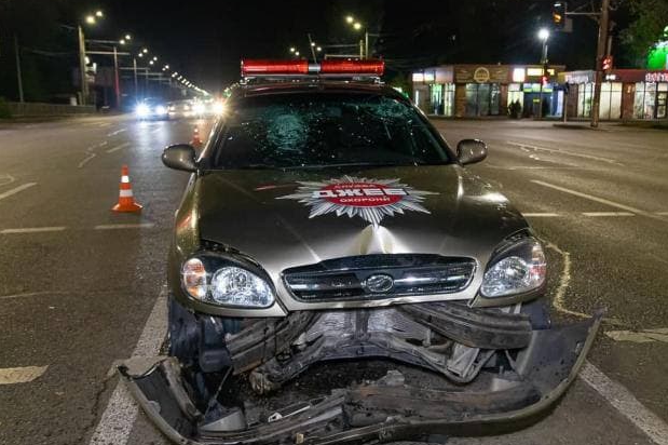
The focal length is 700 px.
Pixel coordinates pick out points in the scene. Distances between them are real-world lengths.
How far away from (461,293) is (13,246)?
20.2ft

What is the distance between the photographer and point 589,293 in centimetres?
579

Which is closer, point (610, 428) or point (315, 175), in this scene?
point (610, 428)

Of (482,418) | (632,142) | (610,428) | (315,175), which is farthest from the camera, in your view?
(632,142)

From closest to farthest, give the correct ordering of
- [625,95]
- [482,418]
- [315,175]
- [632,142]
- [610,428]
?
[482,418] → [610,428] → [315,175] → [632,142] → [625,95]

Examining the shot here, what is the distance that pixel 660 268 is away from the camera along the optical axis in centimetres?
661

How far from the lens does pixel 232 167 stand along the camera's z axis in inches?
174

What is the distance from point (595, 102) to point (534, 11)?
41.2 metres

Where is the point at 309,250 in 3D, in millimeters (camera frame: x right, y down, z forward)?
(-109, 121, 3094)

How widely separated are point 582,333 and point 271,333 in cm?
147

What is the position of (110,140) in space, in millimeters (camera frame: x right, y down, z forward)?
(-7906, -2887, 24838)

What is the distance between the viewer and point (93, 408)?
3.78 meters

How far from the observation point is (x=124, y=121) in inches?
1798

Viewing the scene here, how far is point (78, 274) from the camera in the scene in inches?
257

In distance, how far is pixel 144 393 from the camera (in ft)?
9.59

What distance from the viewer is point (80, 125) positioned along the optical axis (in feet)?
127

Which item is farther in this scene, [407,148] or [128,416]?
[407,148]

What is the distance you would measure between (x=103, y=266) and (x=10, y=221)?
3.09 m

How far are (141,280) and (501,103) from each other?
54568 mm

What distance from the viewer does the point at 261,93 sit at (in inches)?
205

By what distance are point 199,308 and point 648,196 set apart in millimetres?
9851

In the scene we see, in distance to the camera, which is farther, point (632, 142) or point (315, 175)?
point (632, 142)

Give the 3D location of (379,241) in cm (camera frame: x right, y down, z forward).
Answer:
(20, 8, 314)
